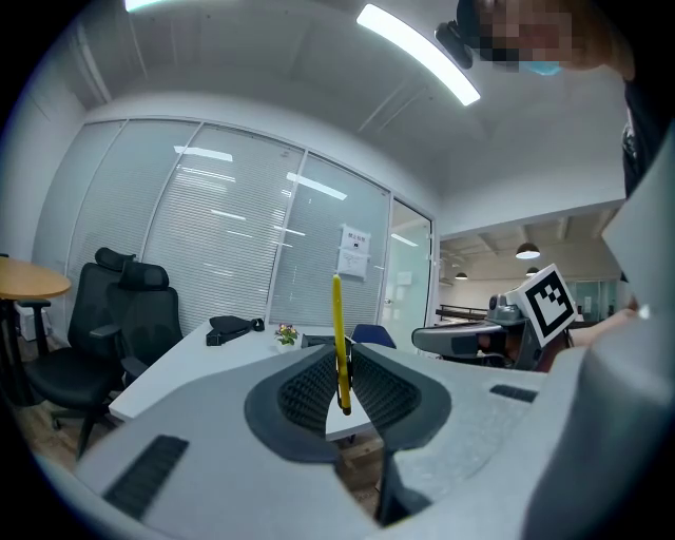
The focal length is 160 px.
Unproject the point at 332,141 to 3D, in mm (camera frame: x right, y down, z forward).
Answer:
(-73, -1376, 1474)

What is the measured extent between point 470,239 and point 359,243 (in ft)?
14.871

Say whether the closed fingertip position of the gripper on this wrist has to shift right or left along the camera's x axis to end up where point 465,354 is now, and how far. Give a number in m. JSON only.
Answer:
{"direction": "right", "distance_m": 0.132}

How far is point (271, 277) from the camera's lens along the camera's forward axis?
3.781ft

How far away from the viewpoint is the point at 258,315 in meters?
1.095

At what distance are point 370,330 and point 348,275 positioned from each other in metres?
0.529

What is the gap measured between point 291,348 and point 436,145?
10.703ft

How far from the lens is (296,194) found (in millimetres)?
1286

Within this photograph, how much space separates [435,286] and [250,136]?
278.4 cm

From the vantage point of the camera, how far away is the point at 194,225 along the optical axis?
908mm

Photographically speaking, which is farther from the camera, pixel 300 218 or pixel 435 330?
pixel 300 218

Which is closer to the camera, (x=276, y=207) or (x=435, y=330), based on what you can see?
(x=435, y=330)

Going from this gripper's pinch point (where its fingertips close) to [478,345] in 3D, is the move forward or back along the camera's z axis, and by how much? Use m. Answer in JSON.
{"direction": "forward", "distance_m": 0.023}

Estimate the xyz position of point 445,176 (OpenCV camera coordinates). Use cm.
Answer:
(184.1, -158.1, 224.1)

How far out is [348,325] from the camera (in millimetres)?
1438

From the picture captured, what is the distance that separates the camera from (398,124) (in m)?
1.763

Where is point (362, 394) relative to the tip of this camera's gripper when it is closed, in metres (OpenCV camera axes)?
(0.007, 0.030, -0.023)

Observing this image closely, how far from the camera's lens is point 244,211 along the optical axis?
3.551 ft

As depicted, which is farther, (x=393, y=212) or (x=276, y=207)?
(x=393, y=212)

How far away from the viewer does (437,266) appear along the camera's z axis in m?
2.099

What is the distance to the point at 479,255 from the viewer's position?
14.280ft

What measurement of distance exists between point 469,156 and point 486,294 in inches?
166.01

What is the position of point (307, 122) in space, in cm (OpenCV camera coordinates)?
(-34.6, -157.1, 135.6)

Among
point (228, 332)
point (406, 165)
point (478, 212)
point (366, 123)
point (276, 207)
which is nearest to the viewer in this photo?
point (228, 332)

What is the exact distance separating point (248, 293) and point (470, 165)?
3.372 m

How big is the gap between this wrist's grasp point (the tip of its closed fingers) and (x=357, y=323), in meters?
1.458

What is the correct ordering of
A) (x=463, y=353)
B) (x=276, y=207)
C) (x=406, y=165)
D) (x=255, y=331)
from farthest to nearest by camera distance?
1. (x=406, y=165)
2. (x=276, y=207)
3. (x=255, y=331)
4. (x=463, y=353)
